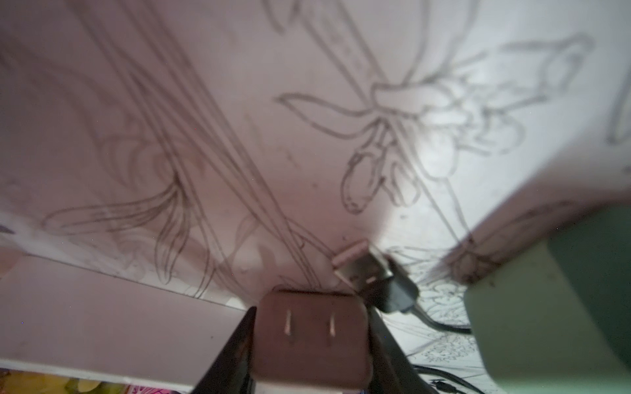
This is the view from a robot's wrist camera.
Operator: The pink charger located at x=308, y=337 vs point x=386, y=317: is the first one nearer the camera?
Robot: yep
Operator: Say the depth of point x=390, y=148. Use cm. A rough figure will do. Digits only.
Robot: 4
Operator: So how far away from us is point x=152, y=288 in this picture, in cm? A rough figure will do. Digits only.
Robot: 10
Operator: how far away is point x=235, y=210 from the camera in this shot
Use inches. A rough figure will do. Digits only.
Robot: 2
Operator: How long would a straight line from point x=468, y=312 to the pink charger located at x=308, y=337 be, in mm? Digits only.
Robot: 51
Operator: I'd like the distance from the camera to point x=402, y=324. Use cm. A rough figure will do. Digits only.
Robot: 11
